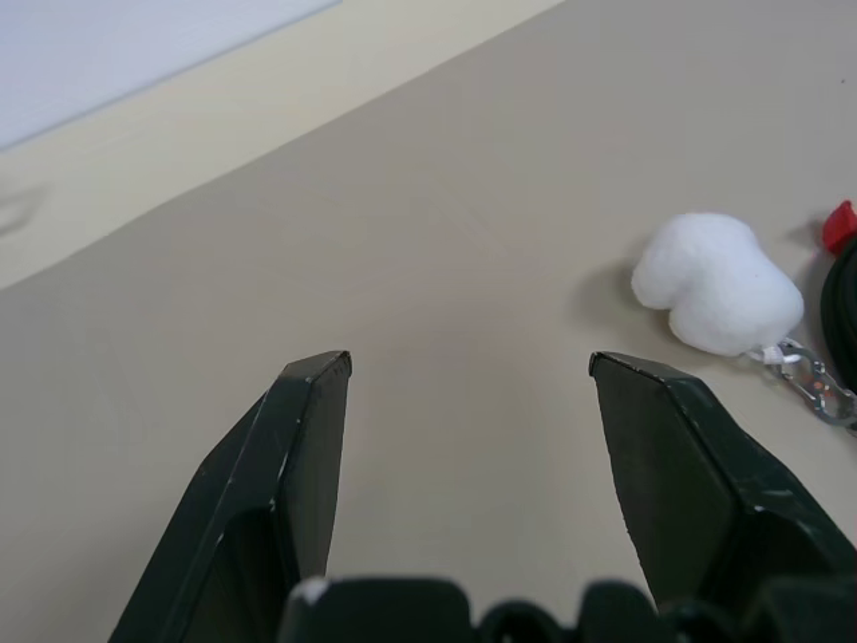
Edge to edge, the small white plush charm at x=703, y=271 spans 62 millimetres.
